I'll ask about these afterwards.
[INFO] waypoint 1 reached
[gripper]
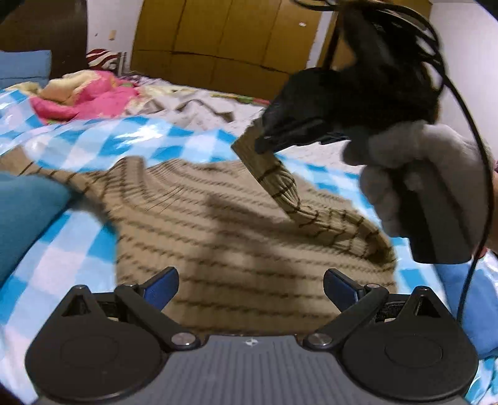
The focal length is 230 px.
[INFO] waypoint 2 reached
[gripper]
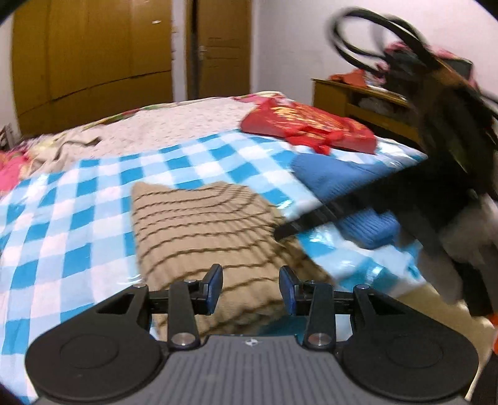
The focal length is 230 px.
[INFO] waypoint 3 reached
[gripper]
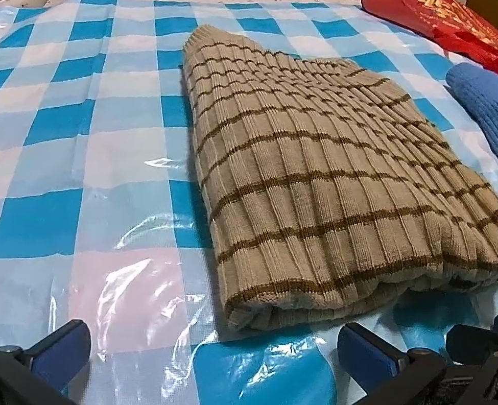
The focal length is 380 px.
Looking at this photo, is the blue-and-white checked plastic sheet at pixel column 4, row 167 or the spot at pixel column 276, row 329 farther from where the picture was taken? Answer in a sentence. In terms of distance to the camera, between the blue-and-white checked plastic sheet at pixel column 4, row 167 and the spot at pixel column 276, row 329 the larger belongs to the blue-and-white checked plastic sheet at pixel column 4, row 167.
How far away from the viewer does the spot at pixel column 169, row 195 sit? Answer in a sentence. The picture puts the spot at pixel column 169, row 195 at a depth of 23.1 centimetres.
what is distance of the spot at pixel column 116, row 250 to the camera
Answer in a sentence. The spot at pixel column 116, row 250 lies at roughly 19.5 centimetres from the camera.
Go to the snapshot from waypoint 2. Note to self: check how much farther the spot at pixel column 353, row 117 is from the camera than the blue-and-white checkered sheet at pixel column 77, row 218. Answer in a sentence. Along the optical axis, the spot at pixel column 353, row 117 is offset behind the blue-and-white checkered sheet at pixel column 77, row 218 by 99.1 centimetres.
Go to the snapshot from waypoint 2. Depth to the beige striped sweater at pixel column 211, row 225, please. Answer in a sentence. The beige striped sweater at pixel column 211, row 225 is at a depth of 28.2 centimetres.
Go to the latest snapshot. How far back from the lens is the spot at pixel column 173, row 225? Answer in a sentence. In camera coordinates, the spot at pixel column 173, row 225 has a depth of 21.4 centimetres.
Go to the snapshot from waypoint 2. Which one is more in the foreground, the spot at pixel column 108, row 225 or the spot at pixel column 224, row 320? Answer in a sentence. From the camera's viewpoint, the closer of the spot at pixel column 108, row 225 and the spot at pixel column 224, row 320 is the spot at pixel column 224, row 320.
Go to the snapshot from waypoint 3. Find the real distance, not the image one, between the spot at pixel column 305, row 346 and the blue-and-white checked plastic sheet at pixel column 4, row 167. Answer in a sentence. The distance from the spot at pixel column 305, row 346 to the blue-and-white checked plastic sheet at pixel column 4, row 167 is 23.3 centimetres.
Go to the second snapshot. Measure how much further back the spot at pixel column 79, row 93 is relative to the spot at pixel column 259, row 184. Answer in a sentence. The depth gap between the spot at pixel column 259, row 184 and the farther spot at pixel column 79, row 93 is 101.8 centimetres.
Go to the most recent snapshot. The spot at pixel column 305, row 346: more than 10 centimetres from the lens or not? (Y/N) Y
